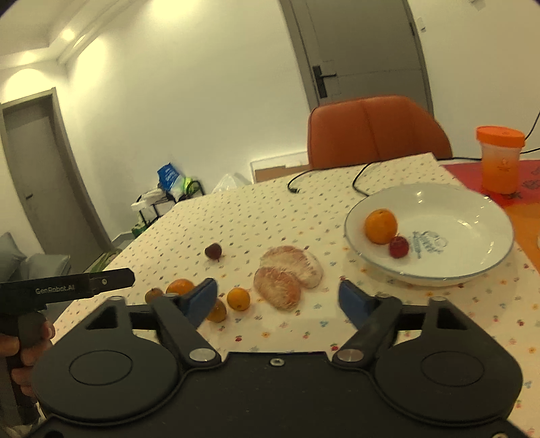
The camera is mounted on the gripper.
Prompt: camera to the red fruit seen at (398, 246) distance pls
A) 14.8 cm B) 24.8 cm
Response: B) 24.8 cm

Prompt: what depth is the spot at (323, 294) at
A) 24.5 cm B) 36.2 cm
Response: A) 24.5 cm

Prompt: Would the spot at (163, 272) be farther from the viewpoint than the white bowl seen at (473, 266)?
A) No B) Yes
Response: B) Yes

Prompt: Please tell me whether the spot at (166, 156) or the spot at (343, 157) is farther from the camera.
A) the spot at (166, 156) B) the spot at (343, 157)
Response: A) the spot at (166, 156)

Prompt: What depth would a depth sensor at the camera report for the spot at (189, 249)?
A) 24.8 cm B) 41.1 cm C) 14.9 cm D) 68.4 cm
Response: B) 41.1 cm

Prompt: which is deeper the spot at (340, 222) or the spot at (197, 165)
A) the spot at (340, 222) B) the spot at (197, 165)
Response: B) the spot at (197, 165)

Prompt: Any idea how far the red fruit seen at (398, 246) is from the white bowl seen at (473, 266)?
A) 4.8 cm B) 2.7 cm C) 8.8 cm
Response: C) 8.8 cm

